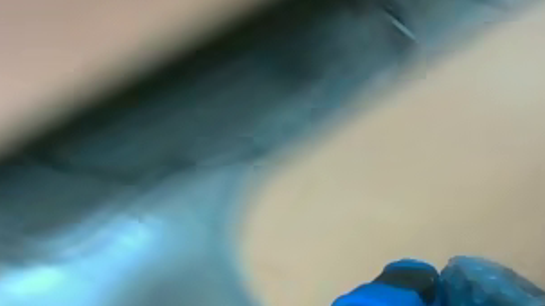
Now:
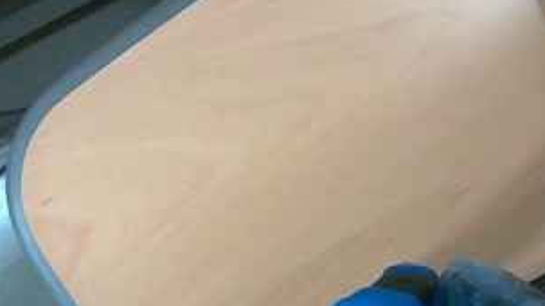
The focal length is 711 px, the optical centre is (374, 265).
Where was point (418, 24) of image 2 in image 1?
[541, 120]
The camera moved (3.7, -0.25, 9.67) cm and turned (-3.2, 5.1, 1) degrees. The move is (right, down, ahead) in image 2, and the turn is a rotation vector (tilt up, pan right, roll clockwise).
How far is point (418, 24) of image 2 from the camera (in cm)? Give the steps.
Same point in image 1: (541, 120)
Lens distortion: small
Corrected for the turn = (541, 120) rotated by (3.2, -5.1, -1) degrees = (474, 79)
Disparity in x = 474 - 418 = 56 px
Pixels from centre = 474 - 374 = 100 px
Depth = (focal length * move right - pixels from centre * move ahead) / disparity = (711 * 3.7 - 100 * 9.67) / 56 = (2630.7 - 967) / 56 = 1663.7 / 56 = 29.7 cm
